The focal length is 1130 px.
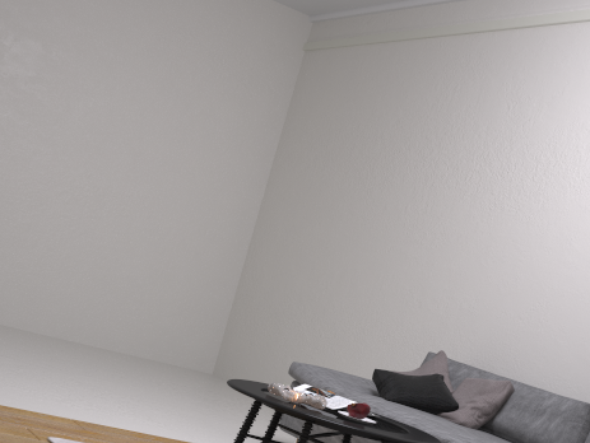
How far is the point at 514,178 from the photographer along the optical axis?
7.01 meters

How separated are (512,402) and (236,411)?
227 centimetres

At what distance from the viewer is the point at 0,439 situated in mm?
4374

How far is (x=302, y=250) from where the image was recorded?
355 inches

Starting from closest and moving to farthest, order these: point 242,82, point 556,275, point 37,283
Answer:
point 556,275
point 37,283
point 242,82

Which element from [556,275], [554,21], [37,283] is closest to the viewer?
[556,275]

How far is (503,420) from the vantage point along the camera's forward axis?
19.2ft

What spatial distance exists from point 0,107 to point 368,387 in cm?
401

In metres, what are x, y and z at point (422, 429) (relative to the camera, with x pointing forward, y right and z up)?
(5.24, 0.60, -0.98)

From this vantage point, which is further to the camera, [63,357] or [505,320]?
[63,357]

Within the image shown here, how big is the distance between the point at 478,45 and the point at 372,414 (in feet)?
11.6

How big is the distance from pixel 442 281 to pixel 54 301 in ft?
11.0

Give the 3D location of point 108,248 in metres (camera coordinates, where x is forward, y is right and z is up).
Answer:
(9.22, -1.52, -0.23)

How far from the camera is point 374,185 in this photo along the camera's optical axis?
27.4ft

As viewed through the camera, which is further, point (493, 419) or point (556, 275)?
point (556, 275)

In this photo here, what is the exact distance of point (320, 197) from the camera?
354 inches

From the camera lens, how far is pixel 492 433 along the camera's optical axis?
19.7 ft

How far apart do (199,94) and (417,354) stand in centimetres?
329

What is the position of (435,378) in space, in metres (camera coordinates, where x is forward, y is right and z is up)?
(6.16, 0.77, -0.86)

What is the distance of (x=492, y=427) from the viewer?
5.93m

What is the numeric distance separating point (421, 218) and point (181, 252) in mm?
2566

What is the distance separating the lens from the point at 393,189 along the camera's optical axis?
26.7 feet

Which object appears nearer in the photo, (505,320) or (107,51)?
(505,320)
